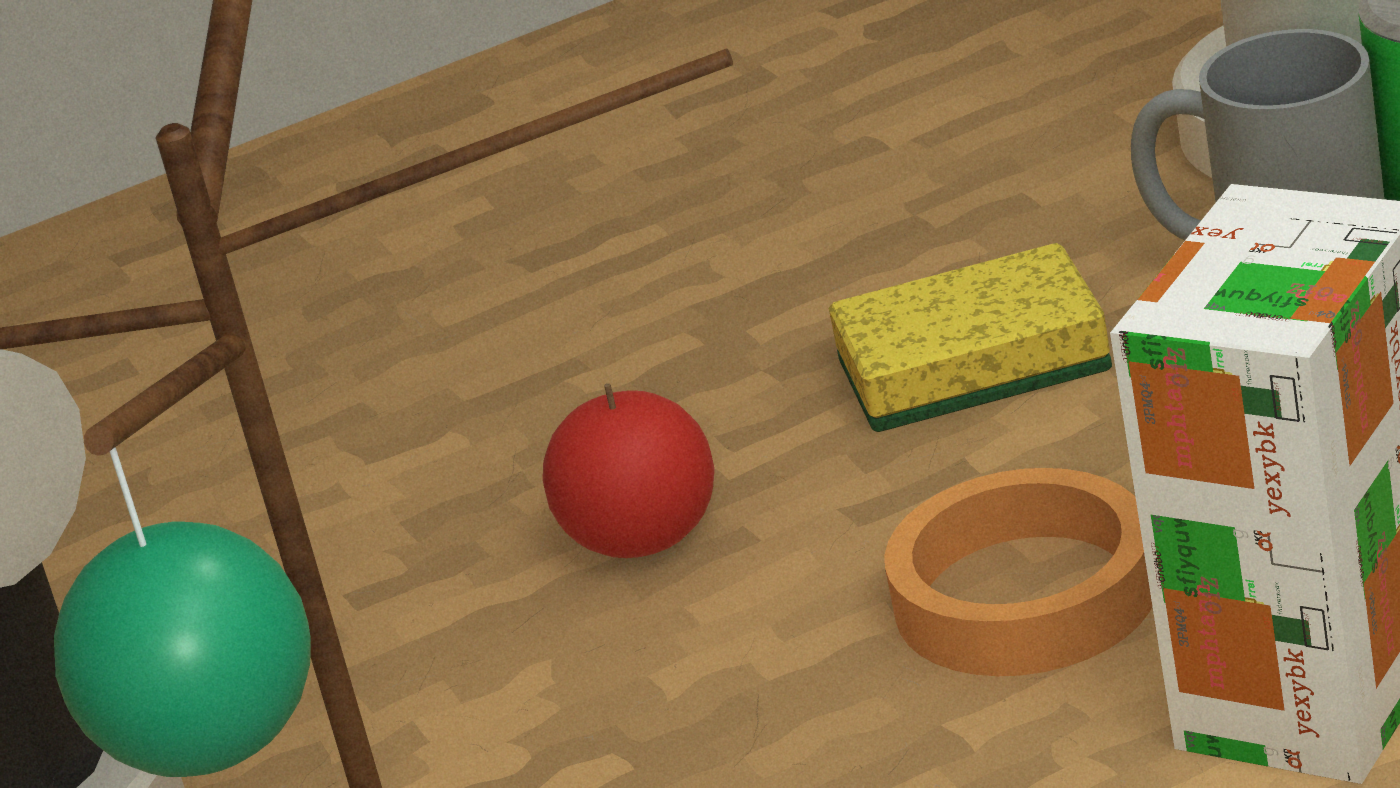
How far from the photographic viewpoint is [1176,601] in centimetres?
123.0

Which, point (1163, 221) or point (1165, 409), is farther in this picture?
point (1163, 221)

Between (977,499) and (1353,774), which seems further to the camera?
(977,499)

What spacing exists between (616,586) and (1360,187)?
0.327 metres

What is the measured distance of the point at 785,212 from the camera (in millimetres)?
1643

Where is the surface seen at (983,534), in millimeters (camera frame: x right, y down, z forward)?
(105, 52, 1389)

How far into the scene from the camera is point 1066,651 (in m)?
1.316

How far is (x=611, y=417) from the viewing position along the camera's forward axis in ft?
4.611

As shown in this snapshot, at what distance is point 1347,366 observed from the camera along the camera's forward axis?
3.856ft

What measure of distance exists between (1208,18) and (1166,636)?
0.553 m

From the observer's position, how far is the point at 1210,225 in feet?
4.022

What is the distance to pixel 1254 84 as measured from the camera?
148.5cm

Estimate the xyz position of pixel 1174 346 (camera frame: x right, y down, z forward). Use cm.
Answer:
(14.8, -1.5, 117.2)

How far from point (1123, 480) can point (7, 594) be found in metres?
0.422

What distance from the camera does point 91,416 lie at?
5.269ft

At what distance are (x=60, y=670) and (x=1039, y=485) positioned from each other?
0.505 metres

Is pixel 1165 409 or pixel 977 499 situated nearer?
pixel 1165 409
